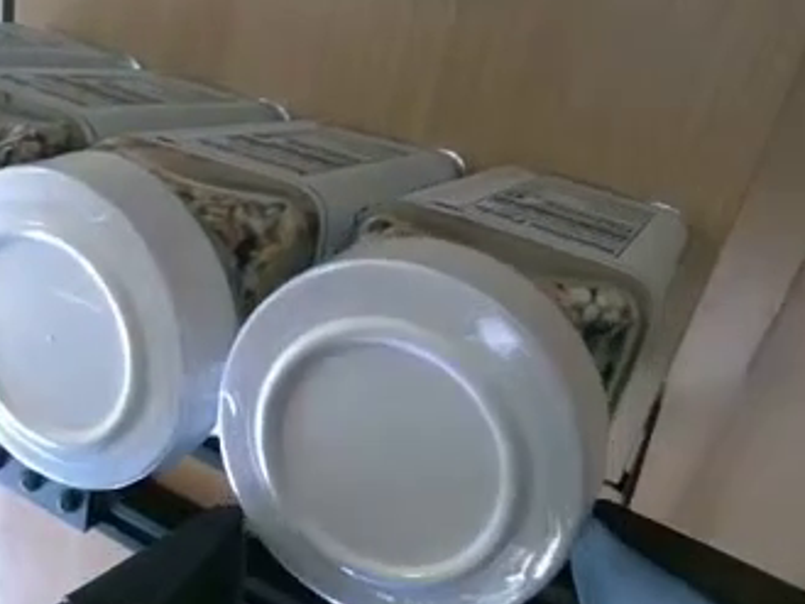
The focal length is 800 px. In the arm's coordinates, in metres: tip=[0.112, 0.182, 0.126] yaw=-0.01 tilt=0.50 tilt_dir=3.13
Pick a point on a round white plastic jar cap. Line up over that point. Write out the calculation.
Round white plastic jar cap: at (417, 412)
Spot straight below the gripper: (416, 535)
Error right in the image ~ 0.006 m
Error up in the image ~ 0.023 m
Image right, in the arm's axes = (cos(yaw), sin(yaw)) = (cos(-0.01), sin(-0.01)) = (1.000, -0.010)
Image up, in the arm's axes = (-sin(yaw), cos(yaw)) = (0.010, 1.000)
Move = error right * image right + error up * image up = 0.006 * (1.000, -0.010) + 0.023 * (0.010, 1.000) = (0.006, 0.023) m
Target = tip + move = (0.112, 0.182) + (0.006, 0.023) = (0.118, 0.205) m
Length of the move = sqrt(0.006**2 + 0.023**2) = 0.024 m
Lined up to begin with (within 0.02 m)? 0.024 >= 0.02, so no
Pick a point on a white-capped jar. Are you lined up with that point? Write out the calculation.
White-capped jar: at (123, 243)
Spot straight below the gripper: (416, 535)
Error right in the image ~ -0.031 m
Error up in the image ~ 0.040 m
Image right, in the arm's axes = (cos(yaw), sin(yaw)) = (cos(-0.01), sin(-0.01)) = (1.000, -0.010)
Image up, in the arm's axes = (-sin(yaw), cos(yaw)) = (0.010, 1.000)
Move = error right * image right + error up * image up = -0.031 * (1.000, -0.010) + 0.040 * (0.010, 1.000) = (-0.031, 0.040) m
Target = tip + move = (0.112, 0.182) + (-0.031, 0.040) = (0.081, 0.222) m
Length of the move = sqrt((-0.031)**2 + 0.040**2) = 0.051 m
Lined up (within 0.02 m)? 0.051 >= 0.02, so no
